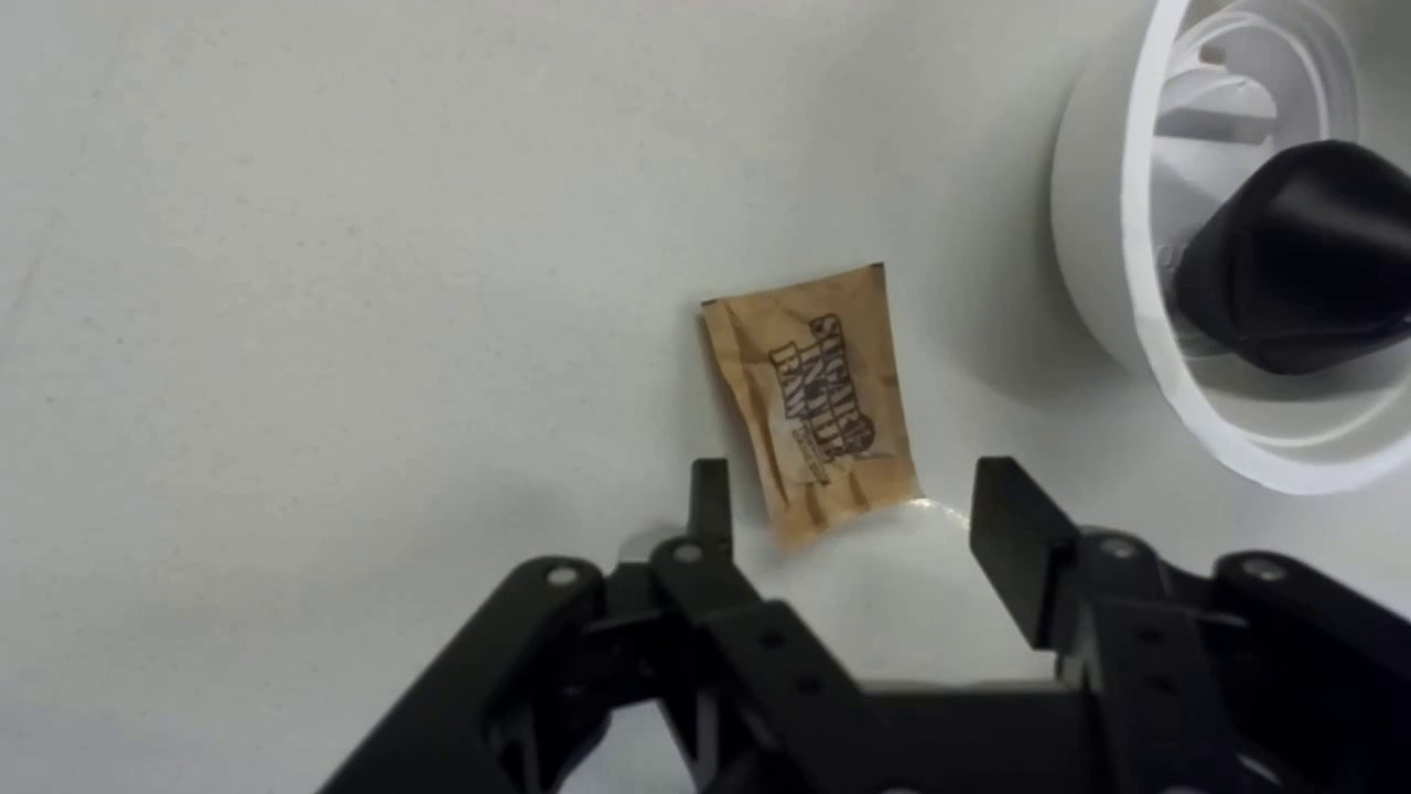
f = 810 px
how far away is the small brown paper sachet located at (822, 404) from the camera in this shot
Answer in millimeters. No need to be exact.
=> It's roughly 200 mm from the lens.
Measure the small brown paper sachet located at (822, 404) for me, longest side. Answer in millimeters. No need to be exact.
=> It comes to about 62 mm.
